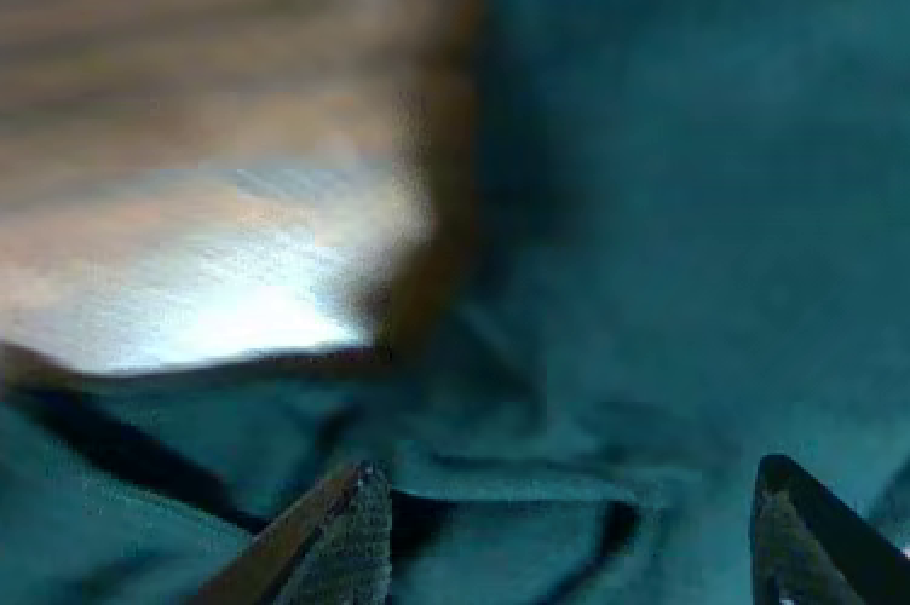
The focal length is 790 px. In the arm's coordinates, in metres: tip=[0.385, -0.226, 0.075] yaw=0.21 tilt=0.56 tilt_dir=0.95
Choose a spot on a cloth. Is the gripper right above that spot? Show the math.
Cloth: pixel (882, 56)
Where the gripper would land: (385, 341)
Offset right in the image: about 0.130 m
Offset up in the image: about 0.067 m
Image right, in the arm's axes = (cos(yaw), sin(yaw)) = (cos(0.21), sin(0.21)) = (0.978, 0.208)
Image up, in the arm's axes = (-sin(yaw), cos(yaw)) = (-0.208, 0.978)
Move = offset right * image right + offset up * image up = 0.130 * (0.978, 0.208) + 0.067 * (-0.208, 0.978) = (0.113, 0.093) m
Goal = tip + move = (0.385, -0.226) + (0.113, 0.093) = (0.498, -0.133) m
Distance to move = sqrt(0.113^2 + 0.093^2) = 0.146 m
Lined up (within 0.02 m)? 0.146 >= 0.02, so no
